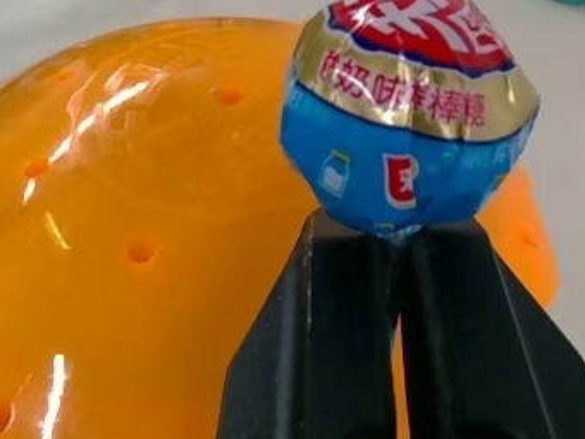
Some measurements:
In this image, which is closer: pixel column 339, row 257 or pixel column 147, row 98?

Pixel column 339, row 257.

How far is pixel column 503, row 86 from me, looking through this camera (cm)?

Approx. 7.3 centimeters.

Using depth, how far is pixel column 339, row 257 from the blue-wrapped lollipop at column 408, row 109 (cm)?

Approx. 1.8 centimeters.

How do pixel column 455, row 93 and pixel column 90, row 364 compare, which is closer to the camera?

Pixel column 455, row 93.

